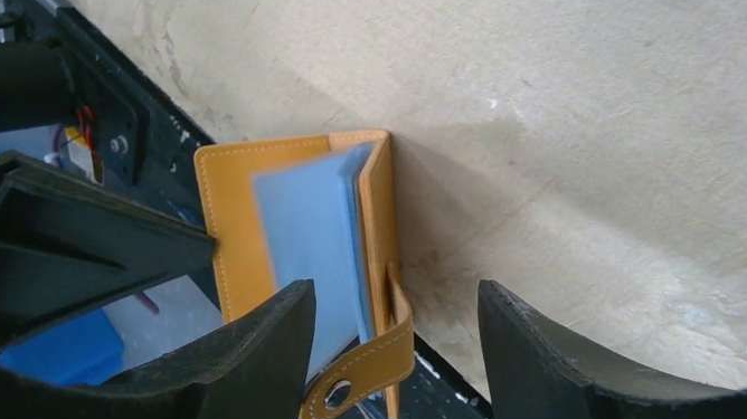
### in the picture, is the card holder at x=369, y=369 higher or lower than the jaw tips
lower

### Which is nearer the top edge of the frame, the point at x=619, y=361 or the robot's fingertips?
the robot's fingertips

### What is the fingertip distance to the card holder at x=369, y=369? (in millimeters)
approx. 26 millimeters

